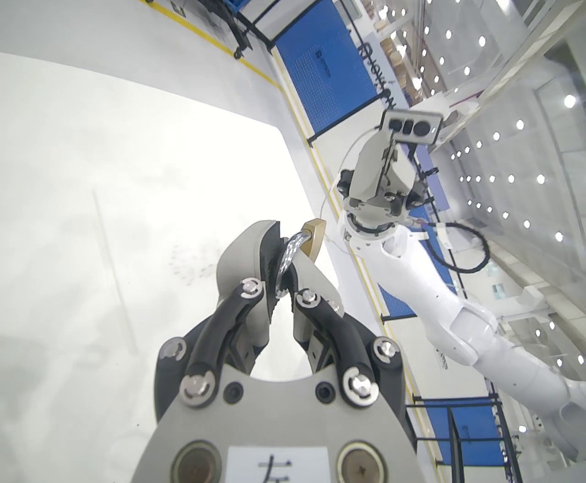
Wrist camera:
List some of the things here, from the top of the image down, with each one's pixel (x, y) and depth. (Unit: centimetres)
- blue partition panel: [329, 75]; 289.0 cm
- blue partition panel: [472, 422]; 362.3 cm

